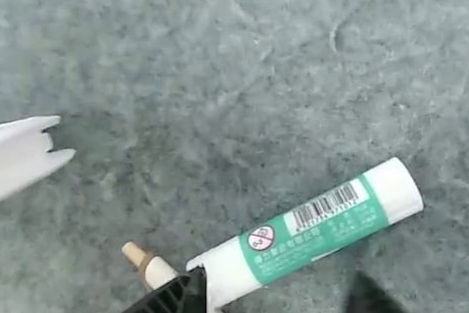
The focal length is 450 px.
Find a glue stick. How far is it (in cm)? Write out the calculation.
Pixel: (368, 204)
Edge pixels: (292, 209), (317, 258)
Size in pixels = √((317 - 292)² + (258 - 209)²) = 55 px
Physical size ≈ 1.9 cm
Depth = focal length × physical size / size in pixels = 450 × 1.9 / 55 = 15.5 cm
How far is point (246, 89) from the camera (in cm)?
19.0
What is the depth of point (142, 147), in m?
0.197
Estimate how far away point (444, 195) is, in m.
0.159
